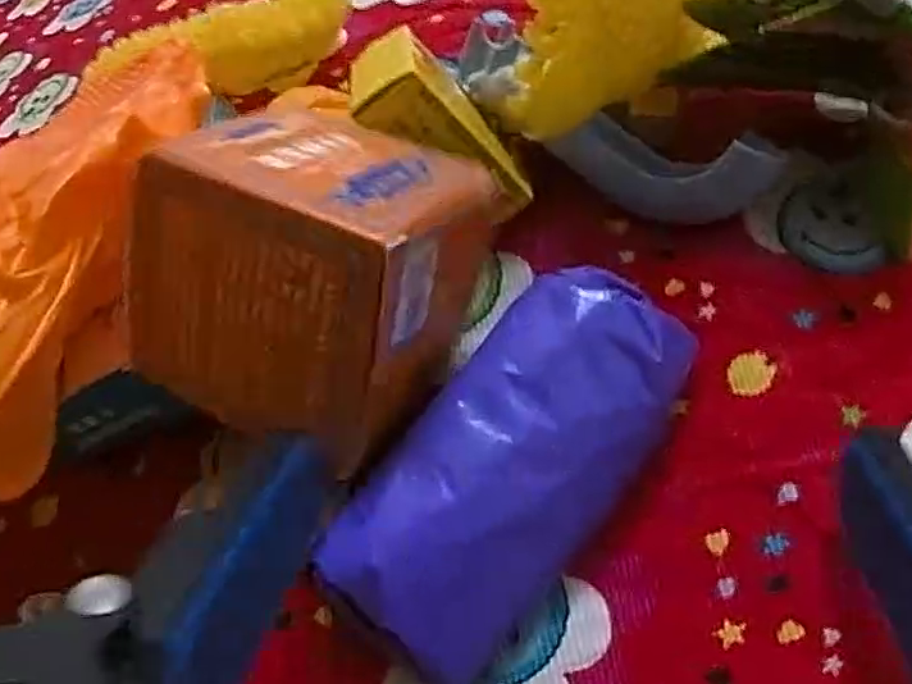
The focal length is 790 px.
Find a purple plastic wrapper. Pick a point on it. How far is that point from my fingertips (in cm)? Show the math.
Where the fingertips would meet: pixel (581, 447), depth ~ 12.9 cm
Purple plastic wrapper: pixel (525, 451), depth ~ 11.8 cm
Ahead = object depth - fingertip depth = 11.8 - 12.9 = -1.1 cm
Right of the fingertips ~ -0.9 cm
Down from the fingertips ~ -0.2 cm
Distance = sqrt(ahead**2 + right**2 + down**2) = sqrt((-1.1)**2 + (-0.9)**2 + (-0.2)**2) = 1.4 cm
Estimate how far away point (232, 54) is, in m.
0.19
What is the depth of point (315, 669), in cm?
11.7
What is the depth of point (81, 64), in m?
0.27
